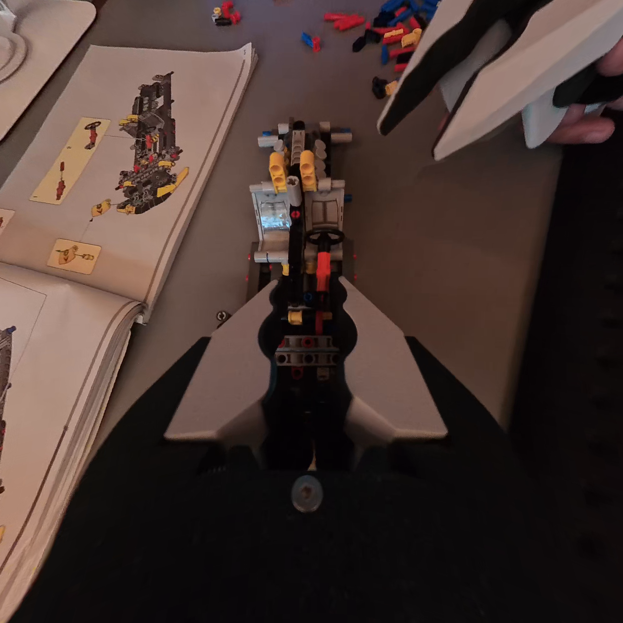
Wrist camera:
If you stretched a string from the spot at pixel (x=552, y=426) straight to the spot at pixel (x=350, y=492), how long would it be? In mm, please.
141 mm
Which of the spot at pixel (x=502, y=305) or the spot at pixel (x=394, y=96) is the shorter distance from the camera?
the spot at pixel (x=394, y=96)
Compare the depth of the spot at pixel (x=578, y=175) and the spot at pixel (x=552, y=426); which is closer to the camera?
the spot at pixel (x=552, y=426)
What's the z-distance of the spot at pixel (x=39, y=557) from the camera? In mm, please.
155 mm
Would the spot at pixel (x=350, y=492) be farther from the viewpoint than the spot at pixel (x=285, y=421)?
no
